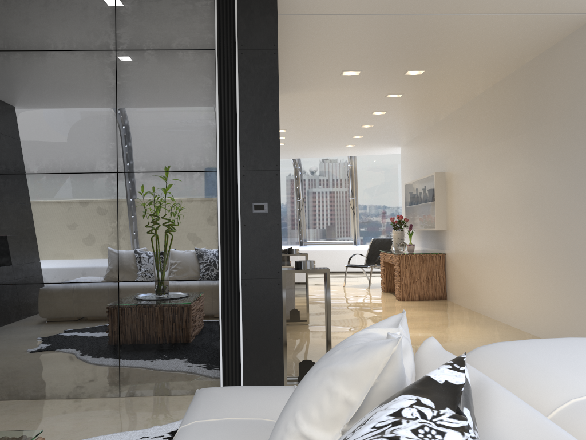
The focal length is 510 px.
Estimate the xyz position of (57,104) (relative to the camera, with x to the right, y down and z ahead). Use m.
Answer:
(-1.67, -0.82, 3.61)

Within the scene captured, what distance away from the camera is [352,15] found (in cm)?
414

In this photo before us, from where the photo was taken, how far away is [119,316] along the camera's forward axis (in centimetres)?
361

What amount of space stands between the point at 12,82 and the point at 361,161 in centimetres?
1028

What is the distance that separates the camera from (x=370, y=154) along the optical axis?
12.0m

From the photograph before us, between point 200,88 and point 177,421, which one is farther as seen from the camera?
point 200,88

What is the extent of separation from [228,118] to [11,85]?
5.08ft

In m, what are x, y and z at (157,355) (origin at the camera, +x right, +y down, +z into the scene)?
(-0.96, 0.96, 3.60)

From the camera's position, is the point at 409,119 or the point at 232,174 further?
the point at 409,119

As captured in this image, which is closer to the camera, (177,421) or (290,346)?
(177,421)

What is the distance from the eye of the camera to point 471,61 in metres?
5.34

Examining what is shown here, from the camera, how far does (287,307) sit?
3.69 metres

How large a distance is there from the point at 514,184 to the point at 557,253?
1121mm

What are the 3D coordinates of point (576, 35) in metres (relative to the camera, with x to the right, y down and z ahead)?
(2.53, -1.65, 4.53)

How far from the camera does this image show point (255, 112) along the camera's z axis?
3.66 meters

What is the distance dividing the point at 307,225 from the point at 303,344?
10294 mm

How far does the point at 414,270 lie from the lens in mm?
8084

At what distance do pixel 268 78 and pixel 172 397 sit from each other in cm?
236

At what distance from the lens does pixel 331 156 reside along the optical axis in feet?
39.5

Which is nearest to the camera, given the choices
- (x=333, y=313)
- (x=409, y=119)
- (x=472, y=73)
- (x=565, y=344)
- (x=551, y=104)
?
(x=565, y=344)

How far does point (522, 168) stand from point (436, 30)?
199 centimetres

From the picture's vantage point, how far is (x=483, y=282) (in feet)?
21.9

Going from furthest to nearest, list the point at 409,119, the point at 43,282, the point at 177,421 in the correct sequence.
the point at 409,119 → the point at 43,282 → the point at 177,421
